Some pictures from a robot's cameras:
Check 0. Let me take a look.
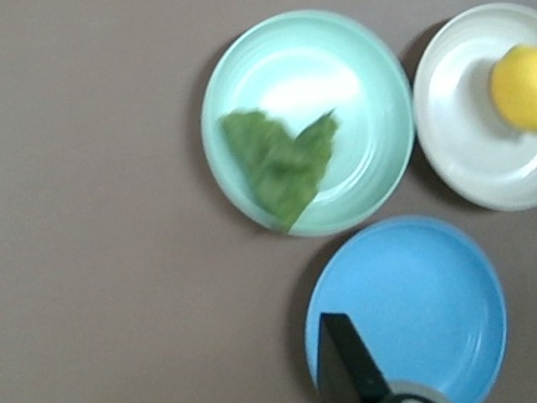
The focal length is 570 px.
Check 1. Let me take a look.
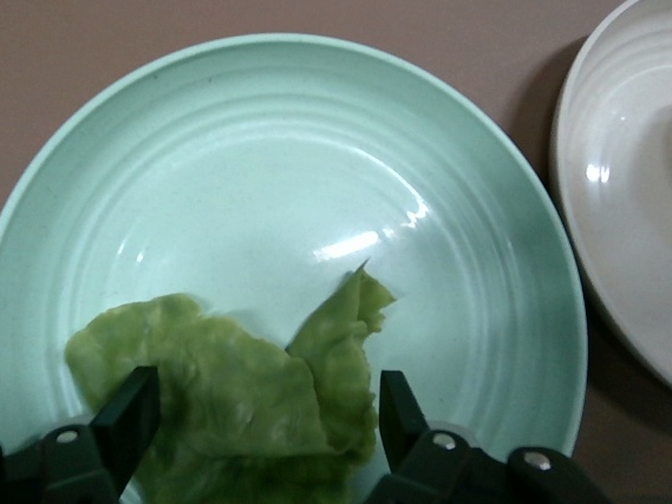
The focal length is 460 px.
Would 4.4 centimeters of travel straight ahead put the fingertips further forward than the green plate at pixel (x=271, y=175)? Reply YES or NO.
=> YES
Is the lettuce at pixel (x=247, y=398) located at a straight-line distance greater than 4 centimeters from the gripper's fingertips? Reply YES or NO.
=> NO
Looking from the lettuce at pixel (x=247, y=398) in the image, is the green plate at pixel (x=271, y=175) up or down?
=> Up
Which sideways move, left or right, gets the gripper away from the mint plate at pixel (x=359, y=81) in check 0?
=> Left
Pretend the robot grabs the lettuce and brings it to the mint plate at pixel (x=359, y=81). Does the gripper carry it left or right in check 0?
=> Right
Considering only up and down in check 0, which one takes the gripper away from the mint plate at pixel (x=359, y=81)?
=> Down
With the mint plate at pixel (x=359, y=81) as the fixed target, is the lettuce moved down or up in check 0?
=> Up
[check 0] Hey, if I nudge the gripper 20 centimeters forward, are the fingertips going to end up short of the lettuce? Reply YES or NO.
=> YES
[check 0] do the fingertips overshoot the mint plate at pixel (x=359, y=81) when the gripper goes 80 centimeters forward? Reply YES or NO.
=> YES
